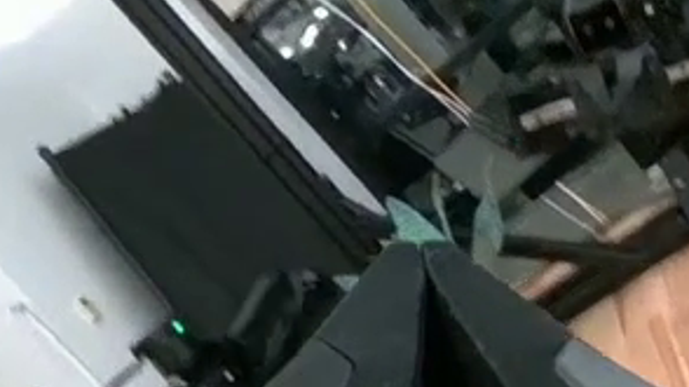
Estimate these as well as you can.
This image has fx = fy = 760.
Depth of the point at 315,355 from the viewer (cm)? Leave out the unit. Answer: 7.2
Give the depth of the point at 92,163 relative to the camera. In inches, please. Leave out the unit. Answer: 127.3
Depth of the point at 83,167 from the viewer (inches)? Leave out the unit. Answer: 126.7
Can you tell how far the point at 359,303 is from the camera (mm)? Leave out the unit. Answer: 84
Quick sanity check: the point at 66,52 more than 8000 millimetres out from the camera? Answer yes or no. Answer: no
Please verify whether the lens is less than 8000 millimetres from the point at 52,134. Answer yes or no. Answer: yes
